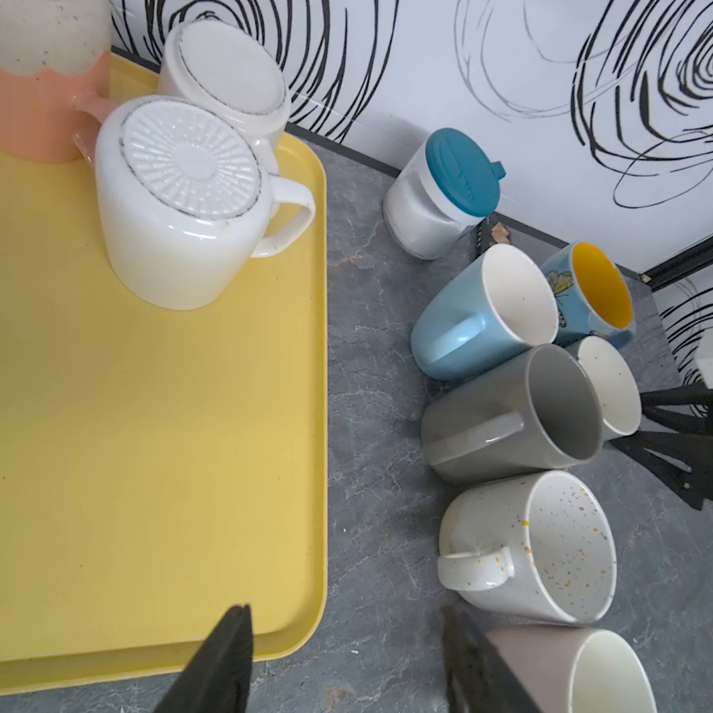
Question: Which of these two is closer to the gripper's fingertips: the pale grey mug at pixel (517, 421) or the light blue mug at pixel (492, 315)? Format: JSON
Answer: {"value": "pale grey mug"}

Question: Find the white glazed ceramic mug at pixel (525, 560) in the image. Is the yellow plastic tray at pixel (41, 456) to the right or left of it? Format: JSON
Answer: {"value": "left"}

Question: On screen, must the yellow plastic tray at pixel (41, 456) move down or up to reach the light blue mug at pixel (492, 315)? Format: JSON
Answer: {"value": "up"}

